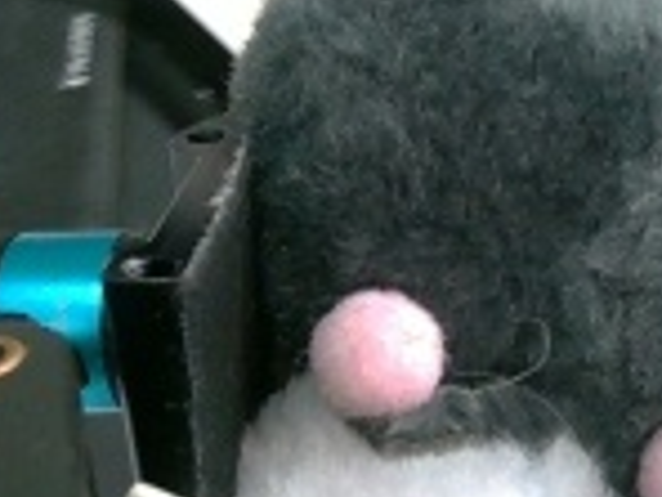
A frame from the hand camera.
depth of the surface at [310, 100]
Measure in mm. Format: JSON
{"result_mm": 99}
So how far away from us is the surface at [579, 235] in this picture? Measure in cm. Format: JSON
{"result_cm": 9.2}
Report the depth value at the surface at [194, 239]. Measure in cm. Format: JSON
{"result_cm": 8.7}
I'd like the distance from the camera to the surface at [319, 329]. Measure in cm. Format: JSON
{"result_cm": 9.4}
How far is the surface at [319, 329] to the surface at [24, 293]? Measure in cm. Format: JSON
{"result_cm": 2.6}
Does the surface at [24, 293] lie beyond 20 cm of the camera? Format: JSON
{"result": false}
